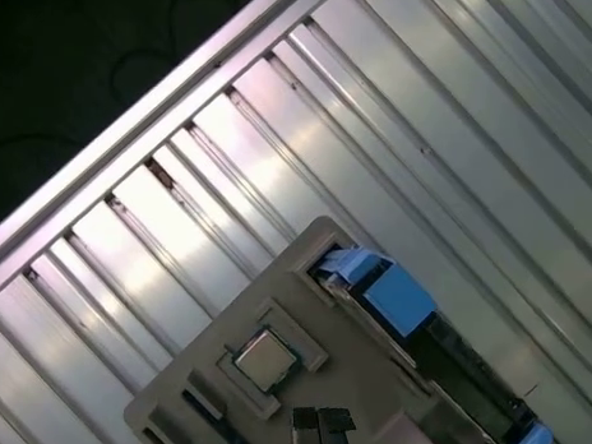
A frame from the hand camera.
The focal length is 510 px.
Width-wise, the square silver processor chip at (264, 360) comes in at 1.4 inches.
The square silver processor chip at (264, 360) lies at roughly 13.8 inches from the camera.
